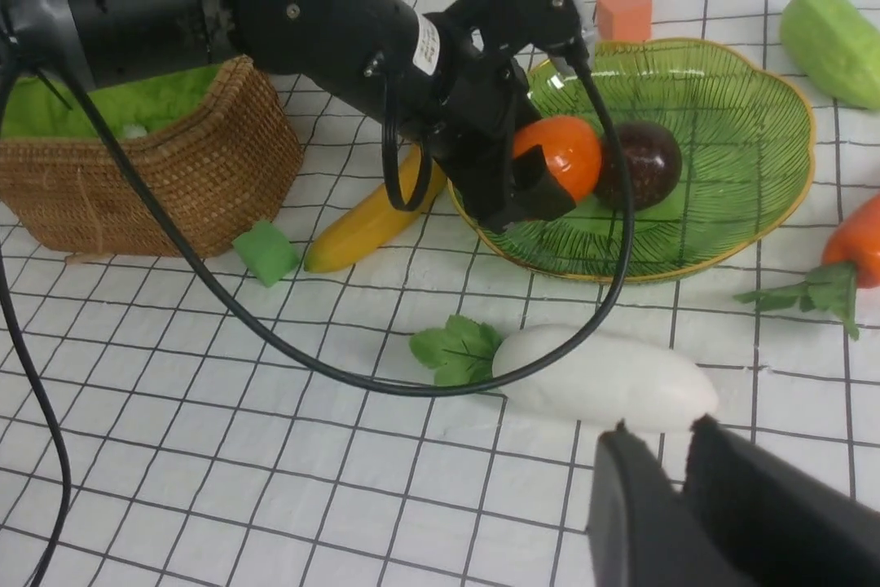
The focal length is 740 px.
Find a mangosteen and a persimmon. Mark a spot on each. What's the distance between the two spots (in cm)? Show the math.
Mangosteen: at (639, 162), depth ≈ 49.9 cm
Persimmon: at (561, 154), depth ≈ 45.7 cm
Gap across the image ≈ 6.3 cm
Depth gap = 49.9 − 45.7 = 4.2 cm
Total distance = √(gap across the image² + depth gap²) = √(6.3² + 4.2²) = 7.6 cm
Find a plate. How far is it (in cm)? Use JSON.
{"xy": [734, 236], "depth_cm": 49.8}
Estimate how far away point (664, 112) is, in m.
0.590
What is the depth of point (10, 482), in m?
0.560
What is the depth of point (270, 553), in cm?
46.5
